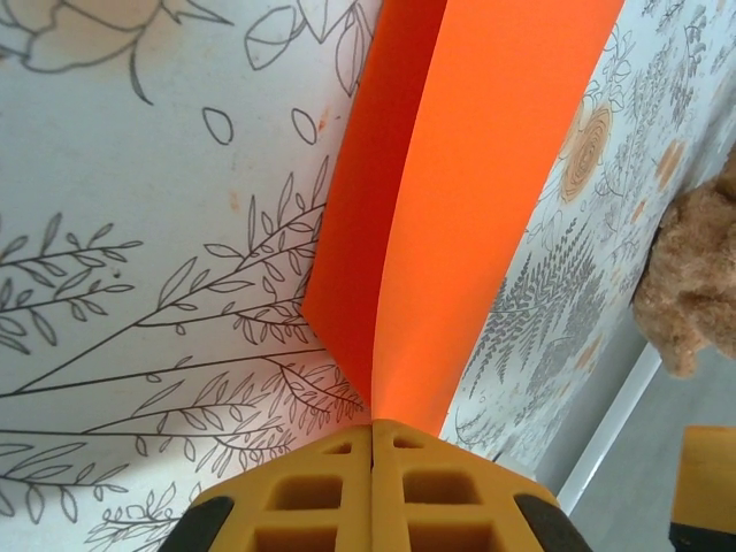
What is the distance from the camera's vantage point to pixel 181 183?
0.207 ft

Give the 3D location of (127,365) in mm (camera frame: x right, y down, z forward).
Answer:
(-37, 14, 70)

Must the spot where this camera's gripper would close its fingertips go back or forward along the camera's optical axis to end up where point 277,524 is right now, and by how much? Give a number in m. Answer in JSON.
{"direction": "back", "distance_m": 0.035}

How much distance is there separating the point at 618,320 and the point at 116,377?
22.61 inches

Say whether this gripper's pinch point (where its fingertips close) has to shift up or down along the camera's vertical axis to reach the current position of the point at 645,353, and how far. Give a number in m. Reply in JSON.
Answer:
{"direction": "down", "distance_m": 0.071}

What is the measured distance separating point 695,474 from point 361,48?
0.198 metres

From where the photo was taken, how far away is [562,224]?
8.02 inches

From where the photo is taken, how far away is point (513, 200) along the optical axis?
145 millimetres

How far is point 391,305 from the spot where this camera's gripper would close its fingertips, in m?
0.032

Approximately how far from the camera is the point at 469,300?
15.3 cm

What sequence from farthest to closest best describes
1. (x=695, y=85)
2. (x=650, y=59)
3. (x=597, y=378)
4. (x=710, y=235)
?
(x=597, y=378)
(x=710, y=235)
(x=695, y=85)
(x=650, y=59)

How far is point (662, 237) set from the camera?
17.04 inches

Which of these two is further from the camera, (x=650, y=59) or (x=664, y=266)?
(x=664, y=266)

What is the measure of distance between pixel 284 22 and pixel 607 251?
0.300 m

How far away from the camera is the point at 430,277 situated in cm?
12.2

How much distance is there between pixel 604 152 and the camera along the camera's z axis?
0.658 ft

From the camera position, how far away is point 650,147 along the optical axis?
0.860 feet

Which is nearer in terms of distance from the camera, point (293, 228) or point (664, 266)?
point (293, 228)

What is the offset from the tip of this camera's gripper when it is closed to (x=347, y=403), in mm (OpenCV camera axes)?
(-6, 1, 35)

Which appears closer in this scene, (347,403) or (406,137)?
(406,137)

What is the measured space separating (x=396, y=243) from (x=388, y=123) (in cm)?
3.0

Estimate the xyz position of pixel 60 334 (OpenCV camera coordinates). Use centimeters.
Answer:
(-4.1, 0.8, 6.0)

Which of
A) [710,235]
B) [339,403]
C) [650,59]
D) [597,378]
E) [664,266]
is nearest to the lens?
[339,403]

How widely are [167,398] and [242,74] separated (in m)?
0.055

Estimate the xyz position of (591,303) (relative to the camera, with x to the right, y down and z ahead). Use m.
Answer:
(0.178, 0.021, 0.351)

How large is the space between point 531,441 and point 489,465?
1.464ft

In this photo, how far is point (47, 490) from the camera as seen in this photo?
7.0cm
